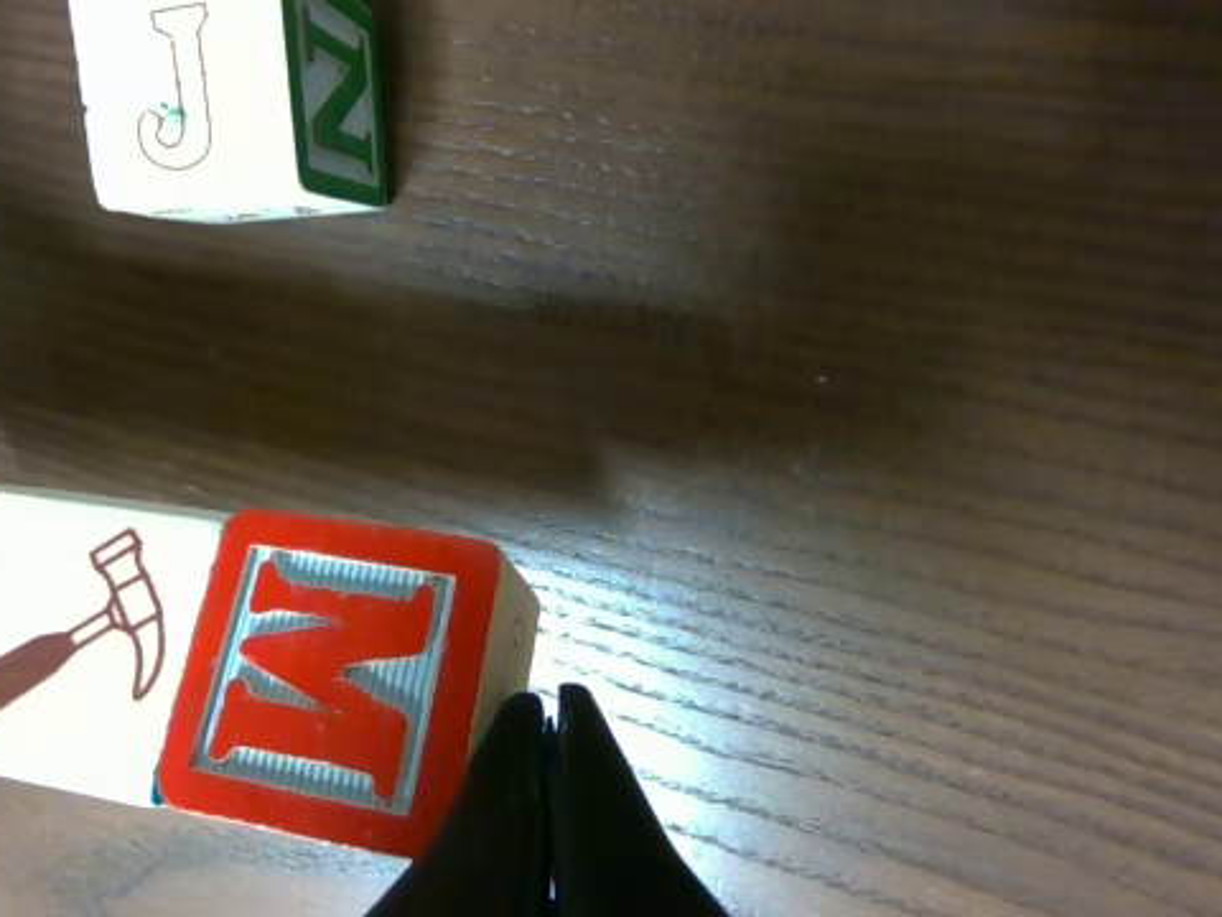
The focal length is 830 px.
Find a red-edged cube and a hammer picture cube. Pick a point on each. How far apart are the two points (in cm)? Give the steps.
Red-edged cube: at (362, 653), depth: about 7.9 cm
Hammer picture cube: at (44, 691), depth: about 8.4 cm
Difference in the image plane: about 3.4 cm
Depth difference = 8.4 - 7.9 = 0.5 cm
Straight-line distance = sqrt(difference in the image plane^2 + depth difference^2) = sqrt(3.4^2 + 0.5^2) = 3.4 cm
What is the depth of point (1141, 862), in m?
0.124
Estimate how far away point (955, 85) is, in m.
0.109
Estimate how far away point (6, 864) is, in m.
0.181
